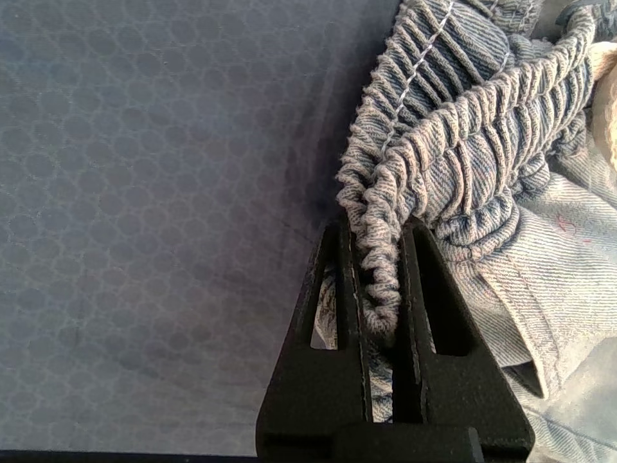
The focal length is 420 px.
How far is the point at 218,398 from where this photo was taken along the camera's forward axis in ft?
0.486

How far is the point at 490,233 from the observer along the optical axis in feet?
0.461

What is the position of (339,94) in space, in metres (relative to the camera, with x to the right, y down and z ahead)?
(0.011, -0.046, 0.142)

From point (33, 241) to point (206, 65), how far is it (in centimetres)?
6.8

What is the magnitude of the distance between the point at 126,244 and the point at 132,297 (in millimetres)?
17

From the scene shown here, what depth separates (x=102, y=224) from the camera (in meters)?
0.121

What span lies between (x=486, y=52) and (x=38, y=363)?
0.166 meters

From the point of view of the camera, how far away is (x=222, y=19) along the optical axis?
0.401ft

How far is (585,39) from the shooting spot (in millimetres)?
143

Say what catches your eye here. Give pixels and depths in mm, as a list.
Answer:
- gathered waistband [476,147]: 129 mm

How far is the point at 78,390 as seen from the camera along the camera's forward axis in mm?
128

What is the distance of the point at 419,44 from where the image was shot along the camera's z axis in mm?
130

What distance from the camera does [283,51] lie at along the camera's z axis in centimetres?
13.1

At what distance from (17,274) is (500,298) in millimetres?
149

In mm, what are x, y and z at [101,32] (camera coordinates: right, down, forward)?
(-54, -52, 112)
